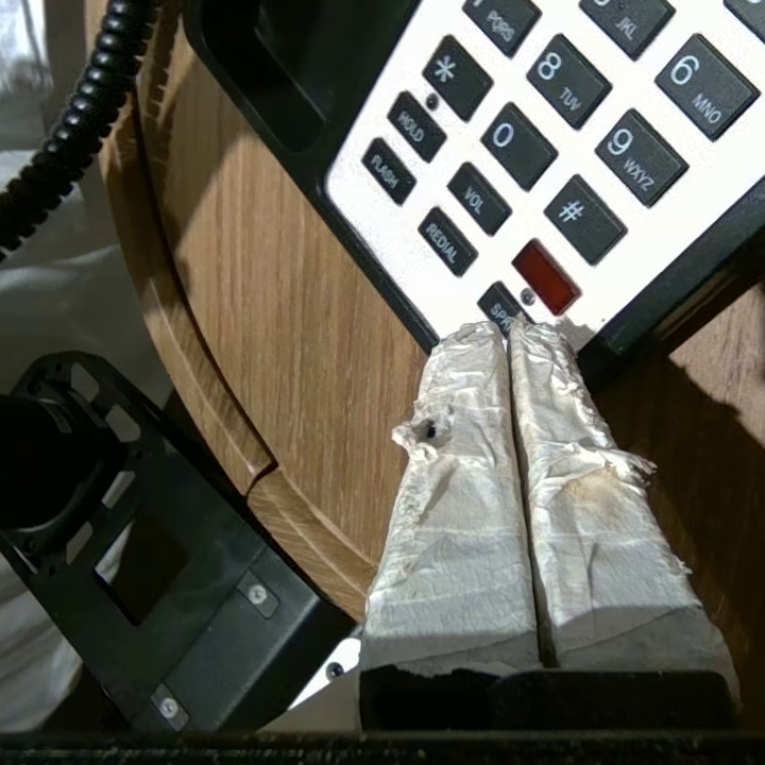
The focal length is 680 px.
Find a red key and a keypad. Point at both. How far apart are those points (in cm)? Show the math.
Red key: pixel (547, 277), depth ≈ 13.8 cm
Keypad: pixel (568, 139), depth ≈ 13.0 cm
Gap across the image ≈ 2.5 cm
Depth gap = 13.8 - 13.0 = 0.8 cm
Distance = sqrt(gap across the image^2 + depth gap^2) = sqrt(2.5^2 + 0.8^2) = 2.6 cm
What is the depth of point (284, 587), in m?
0.42
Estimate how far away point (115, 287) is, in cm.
54.1
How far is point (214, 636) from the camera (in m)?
0.42
